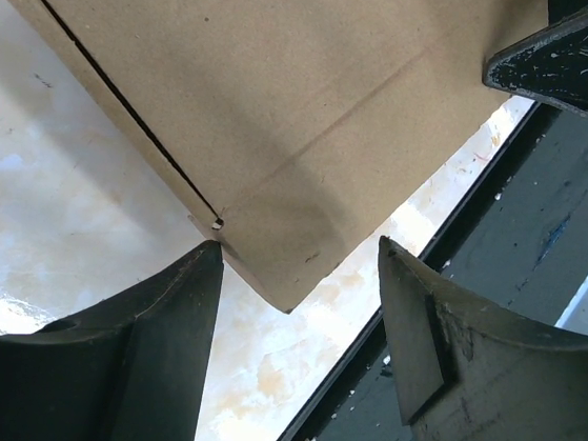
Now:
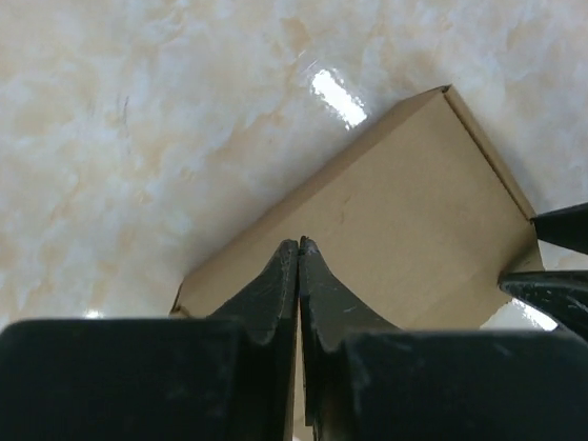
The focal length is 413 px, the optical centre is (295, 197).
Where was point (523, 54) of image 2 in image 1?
out of view
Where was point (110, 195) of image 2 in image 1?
out of view
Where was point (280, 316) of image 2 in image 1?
on the gripper
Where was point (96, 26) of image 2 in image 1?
out of view
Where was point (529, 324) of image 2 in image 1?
[487, 125]
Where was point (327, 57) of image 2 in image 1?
out of view
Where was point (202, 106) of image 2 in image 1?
out of view
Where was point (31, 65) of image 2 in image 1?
out of view
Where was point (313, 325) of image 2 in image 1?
on the gripper
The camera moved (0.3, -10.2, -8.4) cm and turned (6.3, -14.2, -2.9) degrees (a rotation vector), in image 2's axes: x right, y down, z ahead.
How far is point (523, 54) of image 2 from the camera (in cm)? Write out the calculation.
In image 1: out of view, so can't triangulate
Depth by eye ≈ 27.5 cm
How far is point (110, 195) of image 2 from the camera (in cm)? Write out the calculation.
In image 1: out of view, so can't triangulate
Depth by eye ≈ 24.0 cm
